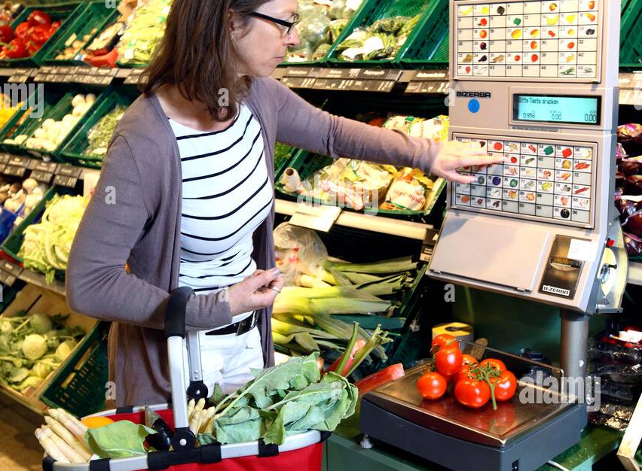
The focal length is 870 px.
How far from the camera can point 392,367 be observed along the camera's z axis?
2592 millimetres

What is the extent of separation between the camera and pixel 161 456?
1698 millimetres

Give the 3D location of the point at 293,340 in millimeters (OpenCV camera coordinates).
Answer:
(-98, 376, 3133)

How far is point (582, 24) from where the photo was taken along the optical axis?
198 centimetres

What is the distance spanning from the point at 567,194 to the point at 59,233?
109 inches

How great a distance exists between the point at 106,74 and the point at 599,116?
304 cm

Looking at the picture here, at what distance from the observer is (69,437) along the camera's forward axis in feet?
6.05

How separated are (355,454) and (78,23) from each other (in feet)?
12.0

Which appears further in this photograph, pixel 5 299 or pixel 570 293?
pixel 5 299

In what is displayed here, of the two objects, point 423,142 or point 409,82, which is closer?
point 423,142

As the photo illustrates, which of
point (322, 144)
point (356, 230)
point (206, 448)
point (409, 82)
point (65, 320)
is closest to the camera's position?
point (206, 448)

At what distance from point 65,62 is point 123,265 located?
3.28m

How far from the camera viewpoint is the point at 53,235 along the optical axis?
4.19 meters

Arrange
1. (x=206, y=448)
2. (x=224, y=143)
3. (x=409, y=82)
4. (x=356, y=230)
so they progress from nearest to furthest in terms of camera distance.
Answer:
(x=206, y=448)
(x=224, y=143)
(x=409, y=82)
(x=356, y=230)

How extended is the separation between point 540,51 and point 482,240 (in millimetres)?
506

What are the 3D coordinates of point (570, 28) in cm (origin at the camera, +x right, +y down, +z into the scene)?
(58, -48, 201)

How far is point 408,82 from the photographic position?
293 centimetres

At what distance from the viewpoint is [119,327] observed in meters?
2.24

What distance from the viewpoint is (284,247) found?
346cm

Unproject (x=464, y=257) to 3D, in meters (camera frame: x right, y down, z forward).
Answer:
(0.38, 0.06, 2.30)

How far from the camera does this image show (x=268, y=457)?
178 cm

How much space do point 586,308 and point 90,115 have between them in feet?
10.7

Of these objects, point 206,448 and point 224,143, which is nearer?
point 206,448
